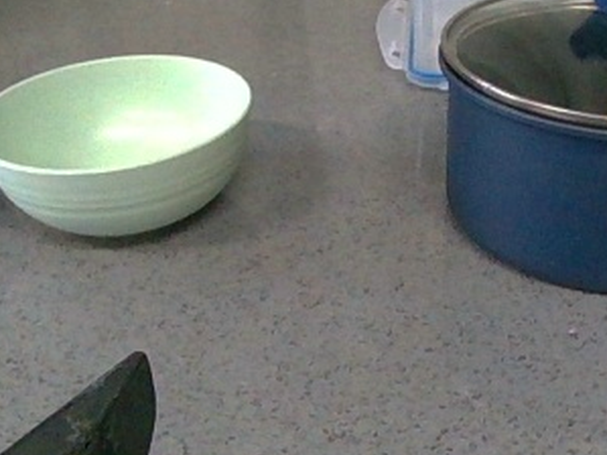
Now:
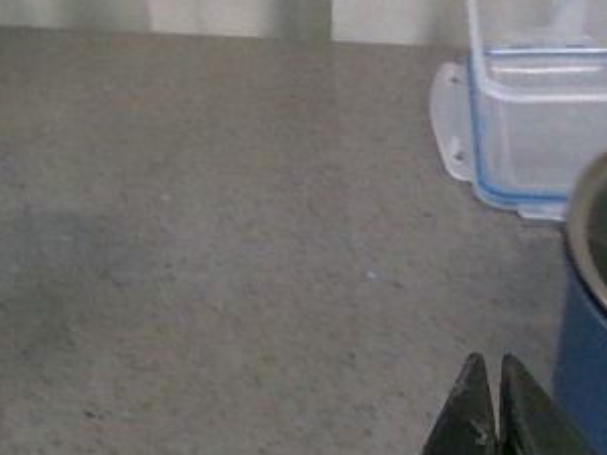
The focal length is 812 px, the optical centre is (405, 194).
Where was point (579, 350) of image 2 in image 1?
[451, 121]
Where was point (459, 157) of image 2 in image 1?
[396, 54]
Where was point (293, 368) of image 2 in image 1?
[253, 179]
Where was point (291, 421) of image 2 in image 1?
[249, 207]
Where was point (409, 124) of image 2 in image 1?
[361, 41]
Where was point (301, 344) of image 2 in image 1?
[261, 166]
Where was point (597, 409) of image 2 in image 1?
[463, 160]
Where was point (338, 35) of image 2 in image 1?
out of view
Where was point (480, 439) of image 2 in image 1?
on the gripper
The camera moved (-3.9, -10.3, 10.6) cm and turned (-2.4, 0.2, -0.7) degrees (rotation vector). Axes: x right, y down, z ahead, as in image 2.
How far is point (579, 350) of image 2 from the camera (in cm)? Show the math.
Same point in image 1: (451, 121)
Lens distortion: small
With the camera's turn undone = (451, 121) rotated by (2.4, -0.2, 0.7) degrees = (449, 87)
Shift in y = 87 - 350 = -263 px
Pixels from centre = 87 - 194 = -107 px
Depth = (focal length * move down - pixels from centre * move ahead) / shift = (812 * (-10.3) - (-107) * 10.6) / (-263) = (-8363.6 - (-1134.2)) / (-263) = -7229.4 / (-263) = 27.5 cm
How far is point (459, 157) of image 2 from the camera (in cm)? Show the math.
Same point in image 1: (396, 54)
Lens distortion: small
With the camera's turn undone = (396, 54) rotated by (2.4, -0.2, 0.7) degrees = (395, 19)
Shift in y = 19 - 157 = -138 px
Pixels from centre = 19 - 194 = -175 px
Depth = (focal length * move down - pixels from centre * move ahead) / shift = (812 * (-10.3) - (-175) * 10.6) / (-138) = (-8363.6 - (-1855)) / (-138) = -6508.6 / (-138) = 47.2 cm
